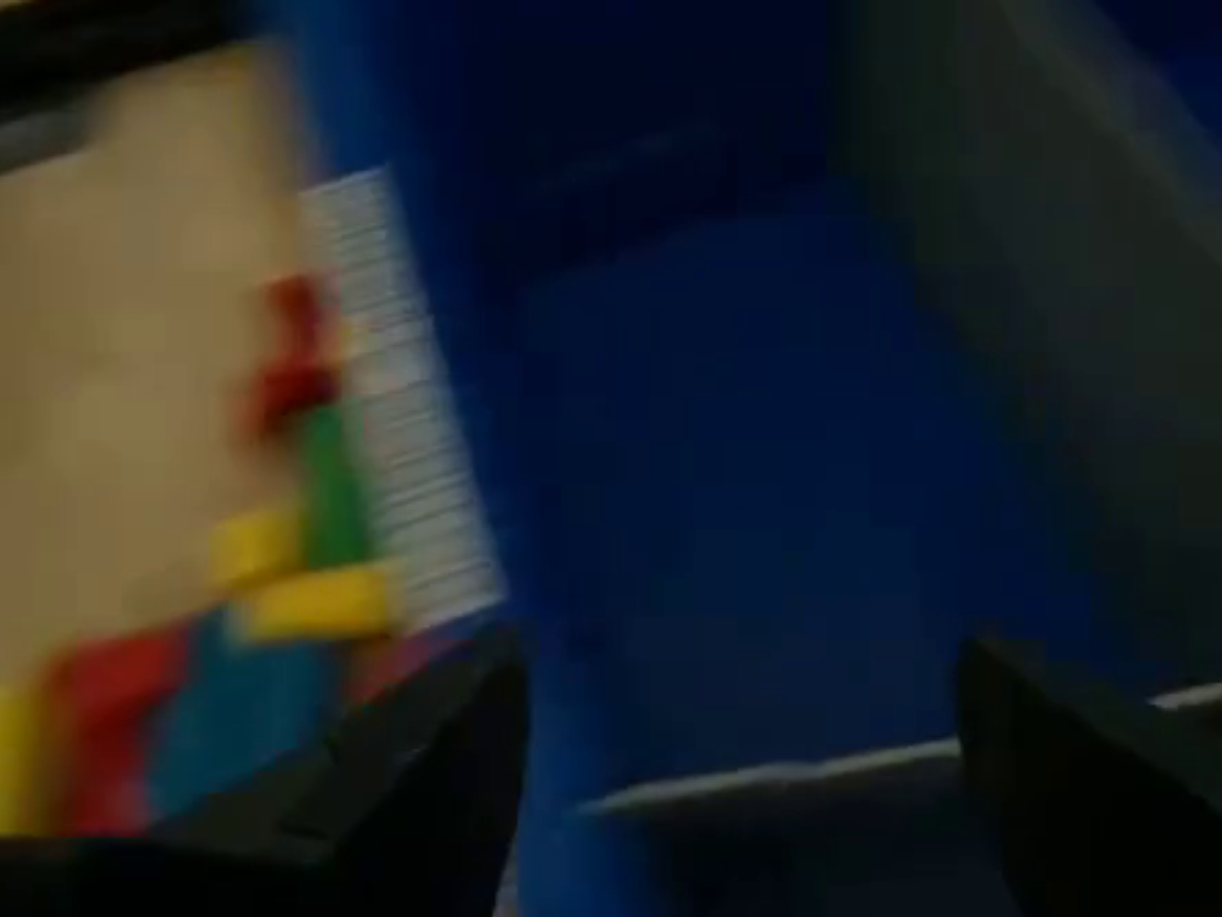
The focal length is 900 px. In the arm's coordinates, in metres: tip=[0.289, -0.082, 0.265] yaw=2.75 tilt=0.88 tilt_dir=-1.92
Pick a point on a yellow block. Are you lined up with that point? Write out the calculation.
Yellow block: pixel (328, 604)
Spot straight below the gripper: (717, 896)
Gap right in the picture ≈ -0.160 m
Gap up in the picture ≈ 0.110 m
Picture right, in the arm's axes = (cos(yaw), sin(yaw)) = (cos(2.75), sin(2.75)) = (-0.924, 0.382)
Picture up, in the arm's axes = (-sin(yaw), cos(yaw)) = (-0.382, -0.924)
Move = gap right * picture right + gap up * picture up = -0.160 * (-0.924, 0.382) + 0.110 * (-0.382, -0.924) = (0.106, -0.163) m
Target = tip + move = (0.289, -0.082) + (0.106, -0.163) = (0.395, -0.245) m
Distance to move = sqrt(0.106^2 + (-0.163)^2) = 0.194 m
Lined up (within 0.02 m)? 0.194 >= 0.02, so no
